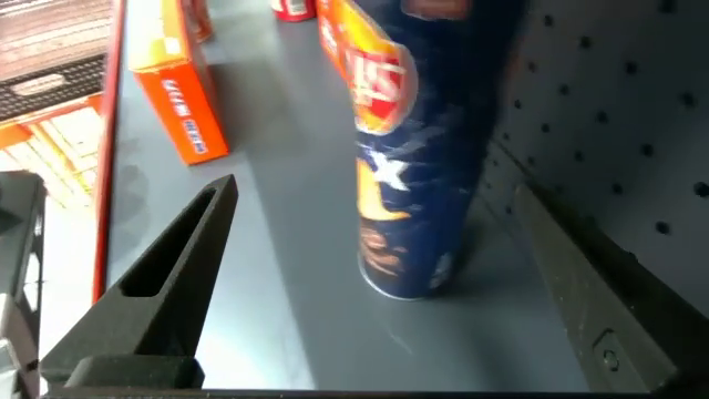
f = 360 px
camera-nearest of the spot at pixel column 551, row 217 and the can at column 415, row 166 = The spot at pixel column 551, row 217
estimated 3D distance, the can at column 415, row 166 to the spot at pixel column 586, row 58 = 0.101 m
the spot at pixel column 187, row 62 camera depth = 0.270 m
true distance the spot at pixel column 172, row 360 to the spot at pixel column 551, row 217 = 0.095 m
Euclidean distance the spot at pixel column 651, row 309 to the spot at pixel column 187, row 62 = 0.295 m
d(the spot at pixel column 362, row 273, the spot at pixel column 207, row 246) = 0.178 m
